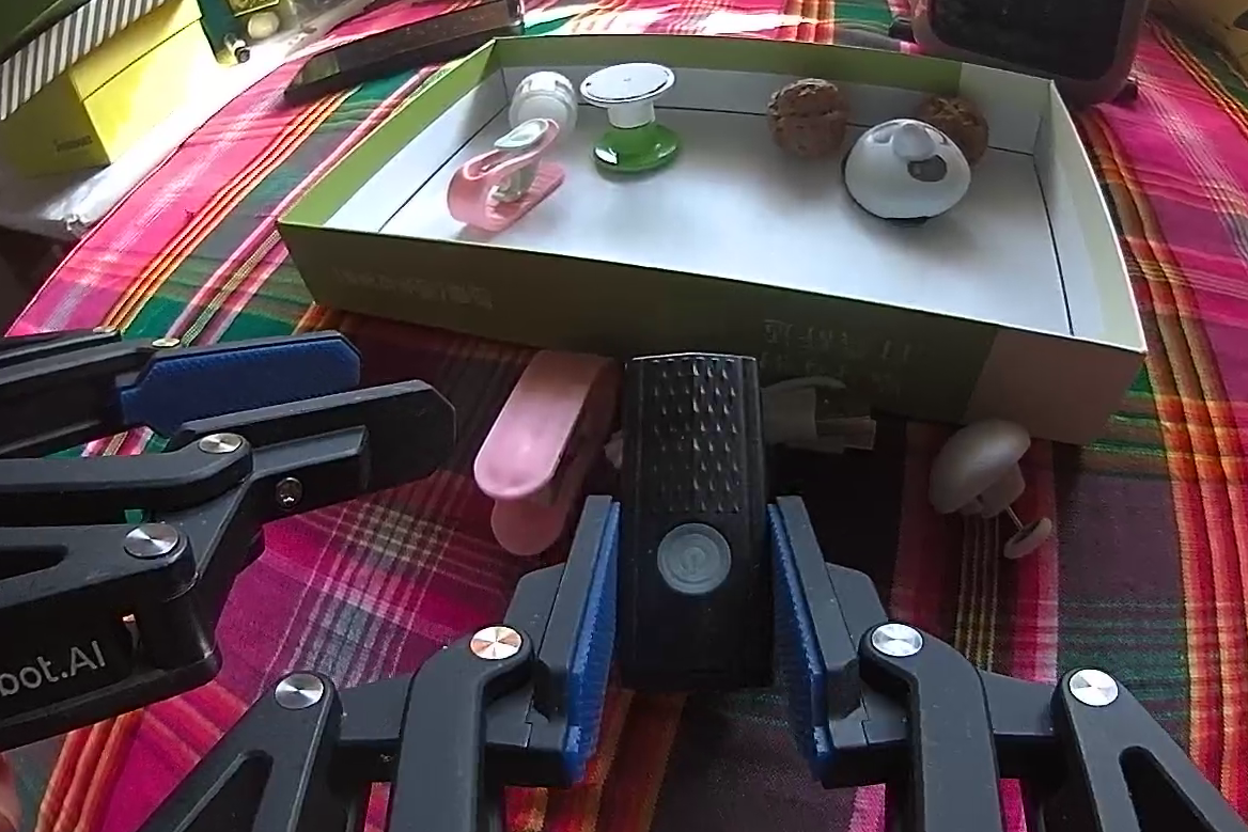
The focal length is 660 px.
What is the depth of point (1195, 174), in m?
0.229
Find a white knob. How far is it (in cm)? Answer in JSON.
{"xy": [976, 464], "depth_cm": 12.1}
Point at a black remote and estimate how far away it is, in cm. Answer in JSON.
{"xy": [689, 490], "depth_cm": 11.6}
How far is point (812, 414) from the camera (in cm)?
13.8
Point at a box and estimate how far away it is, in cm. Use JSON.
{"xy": [1034, 373], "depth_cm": 13.0}
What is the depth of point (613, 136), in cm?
23.4
